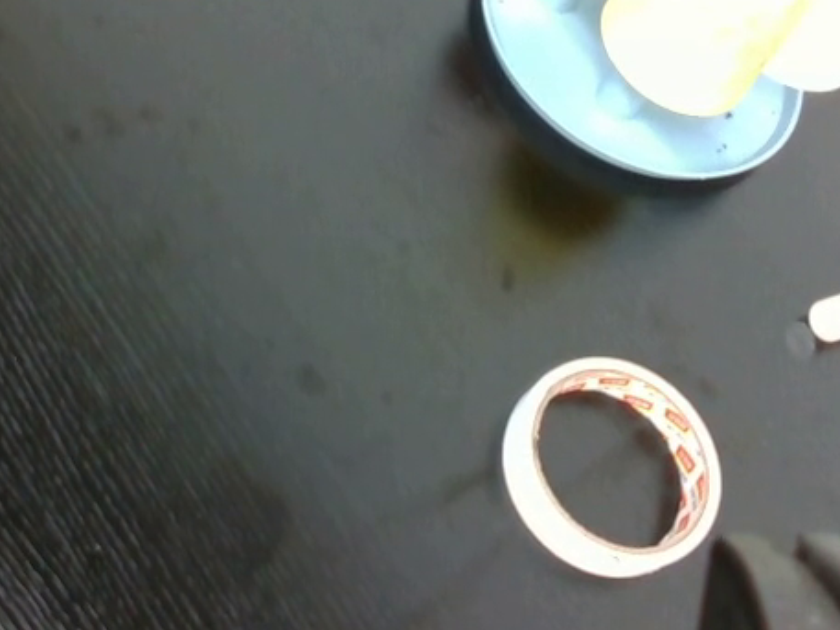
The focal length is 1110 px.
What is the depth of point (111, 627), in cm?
39.5
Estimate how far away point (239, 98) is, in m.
0.506
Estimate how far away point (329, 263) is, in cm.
48.3
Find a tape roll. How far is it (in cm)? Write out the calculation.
Location: (609, 377)
Edge pixels: (560, 366), (661, 568)
Apparent size = √((661 - 560)² + (568 - 366)²) = 226 px
True size ≈ 9.1 cm
Depth = focal length × true size / apparent size = 1110 × 9.1 / 226 = 44.7 cm
